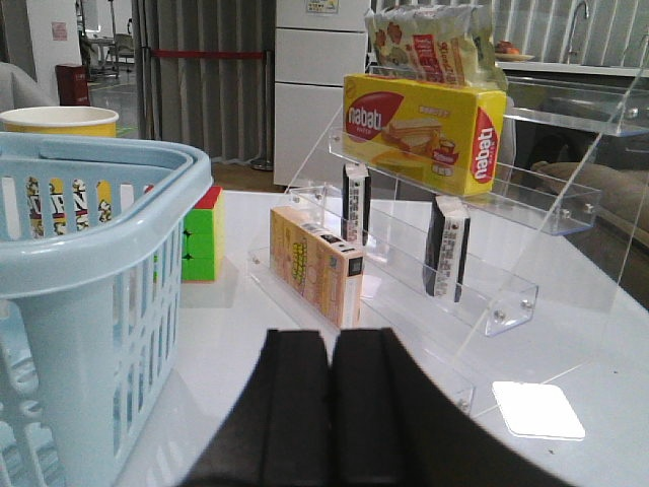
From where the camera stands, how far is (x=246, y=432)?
0.258 feet

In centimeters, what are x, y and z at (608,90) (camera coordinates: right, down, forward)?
(21.5, -10.5, 37.7)

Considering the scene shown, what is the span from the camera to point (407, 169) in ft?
1.64

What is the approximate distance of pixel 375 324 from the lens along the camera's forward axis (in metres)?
0.51

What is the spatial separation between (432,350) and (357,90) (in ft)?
0.93

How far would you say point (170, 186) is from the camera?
29.9cm

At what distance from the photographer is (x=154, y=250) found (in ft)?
0.83

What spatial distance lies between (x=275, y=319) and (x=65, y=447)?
259 millimetres

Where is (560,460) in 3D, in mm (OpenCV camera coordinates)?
(169, 161, 356)

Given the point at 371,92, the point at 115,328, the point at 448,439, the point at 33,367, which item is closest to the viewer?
the point at 448,439

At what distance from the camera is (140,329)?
30.9 centimetres

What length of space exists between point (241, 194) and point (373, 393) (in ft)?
2.72

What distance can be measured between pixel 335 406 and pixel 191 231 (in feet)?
1.59

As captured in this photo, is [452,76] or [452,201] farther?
[452,76]

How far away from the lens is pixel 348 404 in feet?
0.29

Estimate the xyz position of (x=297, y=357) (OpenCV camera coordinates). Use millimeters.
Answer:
(-5, 25, 100)

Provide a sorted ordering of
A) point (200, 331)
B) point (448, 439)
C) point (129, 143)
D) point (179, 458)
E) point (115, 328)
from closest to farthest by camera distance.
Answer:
point (448, 439)
point (115, 328)
point (179, 458)
point (129, 143)
point (200, 331)

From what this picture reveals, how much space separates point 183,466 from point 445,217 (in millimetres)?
257

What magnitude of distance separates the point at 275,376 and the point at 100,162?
358mm

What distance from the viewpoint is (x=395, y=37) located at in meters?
0.52

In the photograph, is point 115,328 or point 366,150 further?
point 366,150

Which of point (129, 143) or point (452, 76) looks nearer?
point (129, 143)

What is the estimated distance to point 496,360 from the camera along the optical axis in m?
0.47
